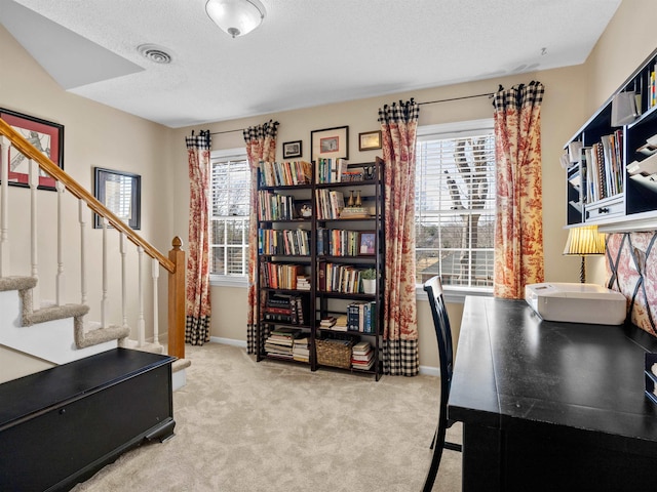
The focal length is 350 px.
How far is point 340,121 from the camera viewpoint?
3498 mm

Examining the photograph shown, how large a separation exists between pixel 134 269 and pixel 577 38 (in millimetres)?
4439

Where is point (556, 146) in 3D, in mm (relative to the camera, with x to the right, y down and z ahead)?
(1792, -785, 2770)

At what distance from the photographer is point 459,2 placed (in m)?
1.99

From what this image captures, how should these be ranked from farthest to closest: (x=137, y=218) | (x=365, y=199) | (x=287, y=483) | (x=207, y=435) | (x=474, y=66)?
(x=137, y=218) → (x=365, y=199) → (x=474, y=66) → (x=207, y=435) → (x=287, y=483)

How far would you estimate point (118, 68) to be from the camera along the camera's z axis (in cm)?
289

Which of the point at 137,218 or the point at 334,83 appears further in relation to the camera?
the point at 137,218

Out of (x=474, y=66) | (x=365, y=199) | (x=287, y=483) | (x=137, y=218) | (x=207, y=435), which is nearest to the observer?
(x=287, y=483)

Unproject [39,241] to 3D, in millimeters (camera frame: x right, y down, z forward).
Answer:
(-2436, -39, 2977)

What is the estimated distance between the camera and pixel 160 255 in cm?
279

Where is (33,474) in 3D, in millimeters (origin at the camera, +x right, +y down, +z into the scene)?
(-1287, 996, 1540)

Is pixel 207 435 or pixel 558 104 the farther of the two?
pixel 558 104

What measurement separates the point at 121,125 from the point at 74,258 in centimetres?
151

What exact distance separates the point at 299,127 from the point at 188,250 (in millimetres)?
1959

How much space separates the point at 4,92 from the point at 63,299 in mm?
1931

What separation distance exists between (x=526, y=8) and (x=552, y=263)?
1.81 m

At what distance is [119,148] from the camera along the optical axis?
3777 mm

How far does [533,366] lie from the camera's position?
111cm

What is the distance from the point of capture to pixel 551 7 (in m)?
2.02

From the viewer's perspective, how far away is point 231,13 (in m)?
1.93

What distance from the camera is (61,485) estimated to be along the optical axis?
163cm

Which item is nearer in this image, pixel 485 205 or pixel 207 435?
pixel 207 435

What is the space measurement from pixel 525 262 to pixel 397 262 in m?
1.00
